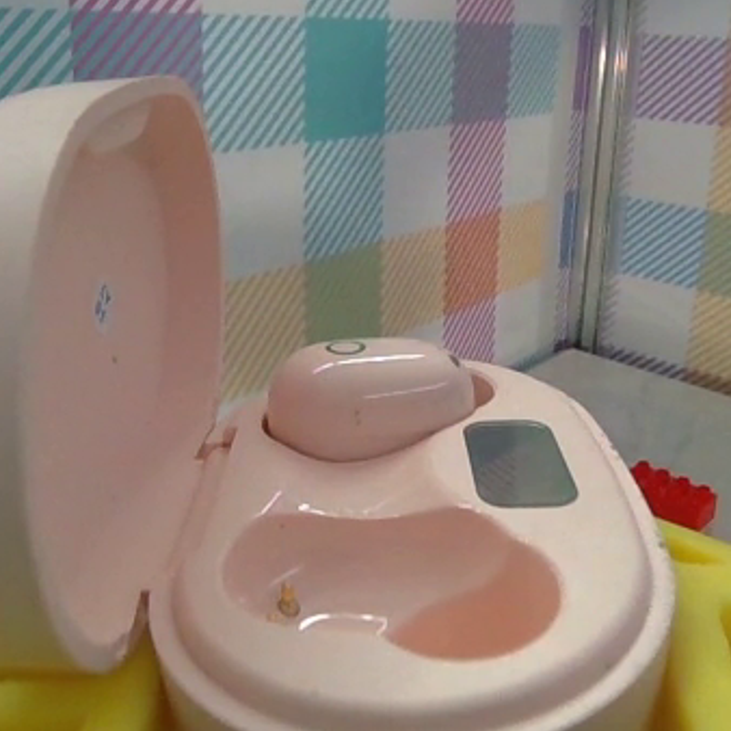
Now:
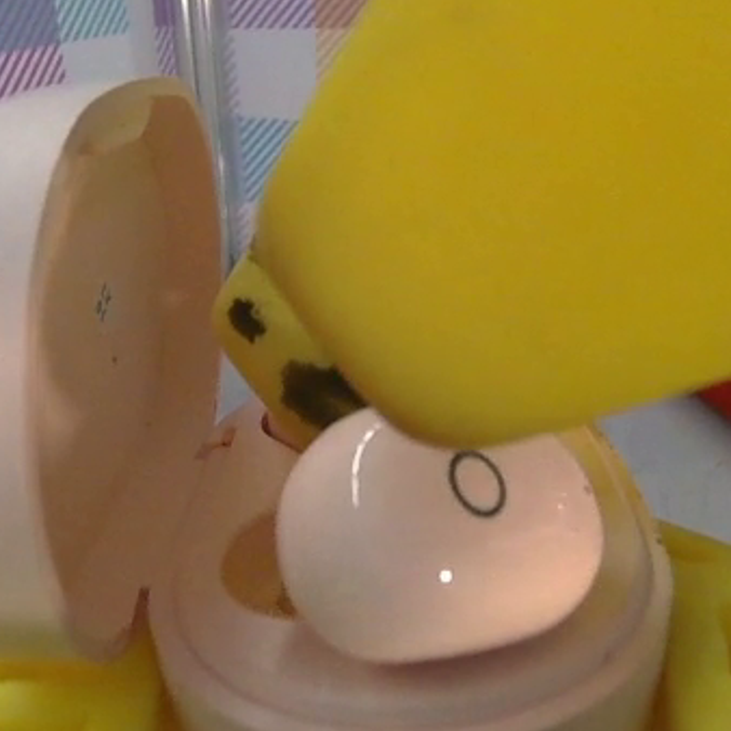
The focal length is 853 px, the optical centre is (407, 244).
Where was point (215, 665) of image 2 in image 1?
moved
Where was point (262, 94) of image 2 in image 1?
[654, 178]
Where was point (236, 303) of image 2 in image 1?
moved
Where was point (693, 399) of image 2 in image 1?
out of view
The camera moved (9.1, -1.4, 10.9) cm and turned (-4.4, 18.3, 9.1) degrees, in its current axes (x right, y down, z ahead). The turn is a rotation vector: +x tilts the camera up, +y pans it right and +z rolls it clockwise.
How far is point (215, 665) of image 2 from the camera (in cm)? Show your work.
In image 1: it moved, so can't triangulate
Estimated depth ≈ 5.3 cm
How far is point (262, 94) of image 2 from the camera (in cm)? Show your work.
In image 1: (654, 178)
Lens distortion: small
Without the rotation = (654, 178) rotated by (4.4, -18.3, -9.1) degrees = (359, 99)
Disparity in x = 359 − 262 = 97 px
Pixels from centre = 359 − 407 = -48 px
Depth = (focal length × move right − pixels from centre × move ahead) ÷ disparity = (853 × 9.1 − (-48) × 10.9) ÷ 97 = (7762.3 − (-523.2)) ÷ 97 = 8285.5 ÷ 97 = 85.4 cm
